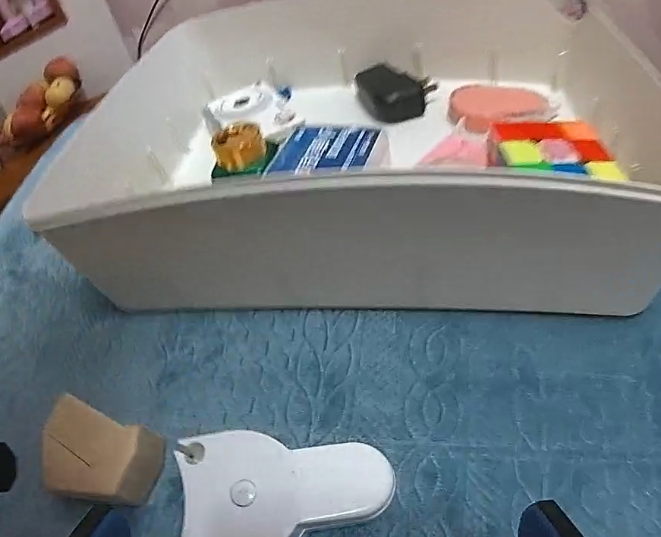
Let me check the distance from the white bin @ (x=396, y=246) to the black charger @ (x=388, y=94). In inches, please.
About 6.8 inches, straight-line.
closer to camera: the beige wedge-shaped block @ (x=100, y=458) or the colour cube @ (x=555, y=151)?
Going with the beige wedge-shaped block.
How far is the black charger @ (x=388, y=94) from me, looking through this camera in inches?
It's 12.0 inches away.
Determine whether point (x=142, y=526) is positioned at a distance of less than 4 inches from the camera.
No.
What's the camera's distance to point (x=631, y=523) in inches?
I'd estimate 5.2 inches.
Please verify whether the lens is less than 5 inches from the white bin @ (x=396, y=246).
No.
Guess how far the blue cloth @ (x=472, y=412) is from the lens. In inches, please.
It's 6.9 inches away.
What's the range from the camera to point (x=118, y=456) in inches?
The depth is 6.4 inches.
